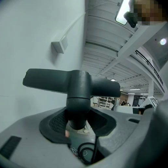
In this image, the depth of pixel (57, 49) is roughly 20.2 cm.
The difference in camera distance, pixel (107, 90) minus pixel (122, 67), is -183.4 cm.
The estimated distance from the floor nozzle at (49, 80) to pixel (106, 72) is 307.0 cm.
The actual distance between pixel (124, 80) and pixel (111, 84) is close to 401.6 cm.
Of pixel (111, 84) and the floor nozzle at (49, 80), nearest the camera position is the floor nozzle at (49, 80).
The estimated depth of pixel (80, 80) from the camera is 8.0 cm.
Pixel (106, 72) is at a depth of 274.6 cm.
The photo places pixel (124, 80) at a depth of 302.2 cm.
